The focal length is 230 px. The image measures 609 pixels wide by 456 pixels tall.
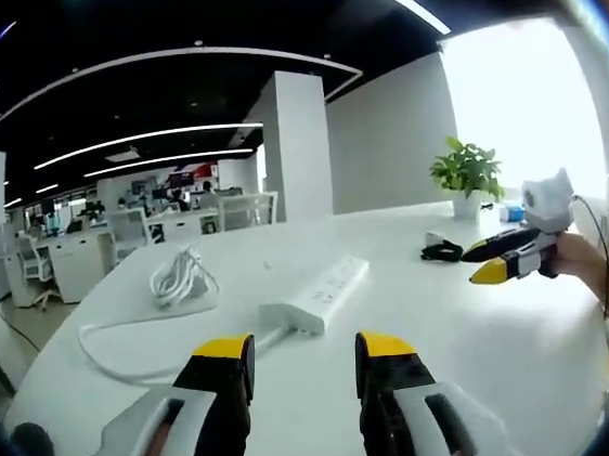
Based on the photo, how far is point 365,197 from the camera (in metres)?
3.270

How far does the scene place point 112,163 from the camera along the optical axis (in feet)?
11.650

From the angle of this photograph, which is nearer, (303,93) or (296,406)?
(296,406)

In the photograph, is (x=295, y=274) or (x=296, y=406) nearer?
(x=296, y=406)

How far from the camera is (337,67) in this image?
2539 millimetres

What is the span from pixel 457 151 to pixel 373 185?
2294 millimetres

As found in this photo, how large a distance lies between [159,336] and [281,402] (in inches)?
7.11

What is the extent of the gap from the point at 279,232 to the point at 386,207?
2450mm

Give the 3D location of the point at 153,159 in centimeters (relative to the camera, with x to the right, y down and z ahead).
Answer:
(-322.7, -147.7, 402.9)

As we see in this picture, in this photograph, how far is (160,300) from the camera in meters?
0.283

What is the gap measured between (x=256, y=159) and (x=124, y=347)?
4883 millimetres

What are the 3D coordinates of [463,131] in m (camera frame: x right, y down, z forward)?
(1.702, -1.036, 1.888)

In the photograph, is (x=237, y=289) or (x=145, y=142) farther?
(x=145, y=142)

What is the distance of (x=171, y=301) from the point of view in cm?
29.5

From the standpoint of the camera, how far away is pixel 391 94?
249.8cm

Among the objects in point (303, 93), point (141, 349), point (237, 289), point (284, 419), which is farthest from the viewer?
point (303, 93)

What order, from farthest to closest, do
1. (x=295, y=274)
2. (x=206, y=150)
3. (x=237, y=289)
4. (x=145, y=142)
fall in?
(x=206, y=150)
(x=145, y=142)
(x=295, y=274)
(x=237, y=289)

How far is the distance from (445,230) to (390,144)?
238.9 cm

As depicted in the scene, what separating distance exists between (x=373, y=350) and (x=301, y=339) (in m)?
0.166

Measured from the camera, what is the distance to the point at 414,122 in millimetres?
2338

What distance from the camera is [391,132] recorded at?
265.4cm

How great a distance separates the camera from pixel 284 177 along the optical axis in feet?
9.076

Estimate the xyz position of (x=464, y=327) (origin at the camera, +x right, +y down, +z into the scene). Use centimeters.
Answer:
(18.7, 11.5, 20.3)
